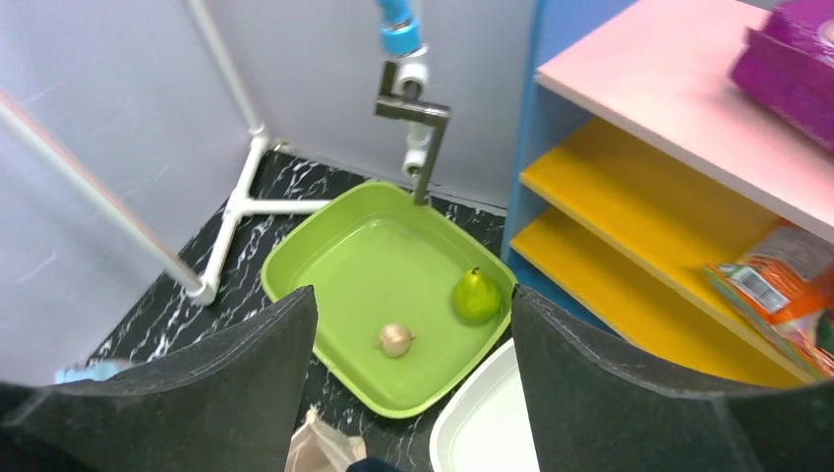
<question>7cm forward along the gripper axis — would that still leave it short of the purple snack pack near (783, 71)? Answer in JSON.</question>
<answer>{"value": true}</answer>
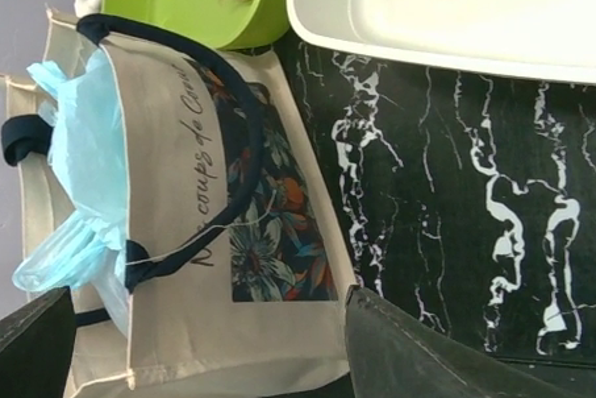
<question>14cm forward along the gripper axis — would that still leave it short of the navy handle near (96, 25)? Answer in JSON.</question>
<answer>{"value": true}</answer>
